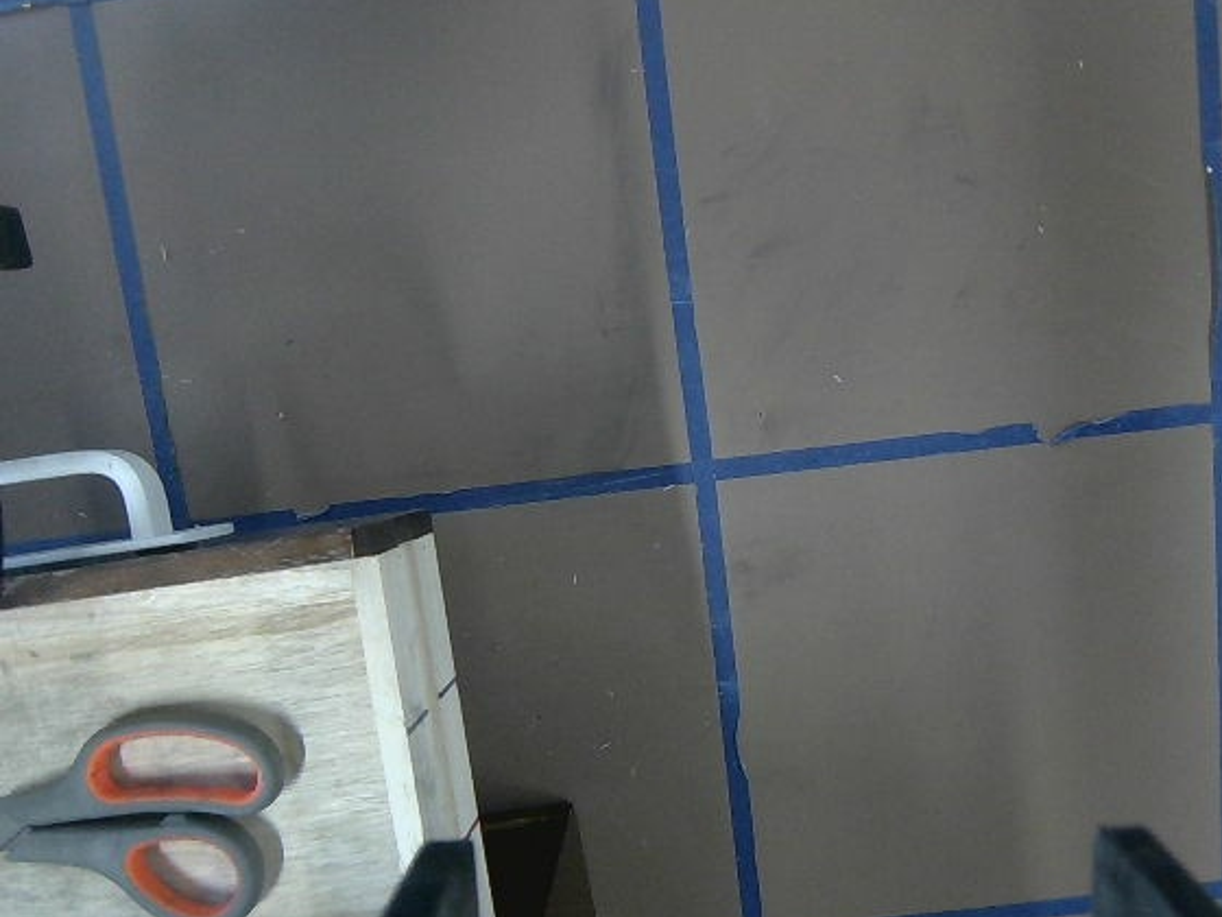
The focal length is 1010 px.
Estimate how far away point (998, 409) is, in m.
0.46
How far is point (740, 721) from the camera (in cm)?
48.8
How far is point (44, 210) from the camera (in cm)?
44.8
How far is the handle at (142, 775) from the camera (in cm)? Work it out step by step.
Real size ≈ 3.5 cm
Edge pixels: (139, 713), (144, 814)
Apparent size = √((144 − 139)² + (814 − 713)²) = 101 px
Depth = focal length × real size ÷ apparent size = 1010 × 3.5 ÷ 101 = 35.0 cm
